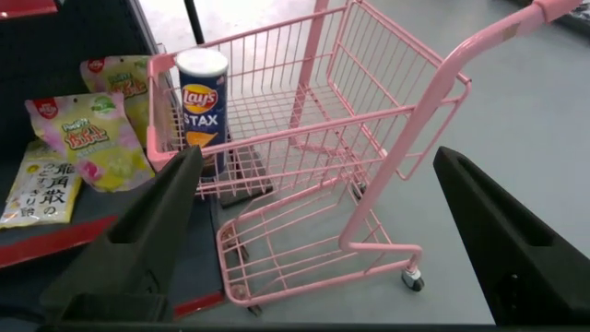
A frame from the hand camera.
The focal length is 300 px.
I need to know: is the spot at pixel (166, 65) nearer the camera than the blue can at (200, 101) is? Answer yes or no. no
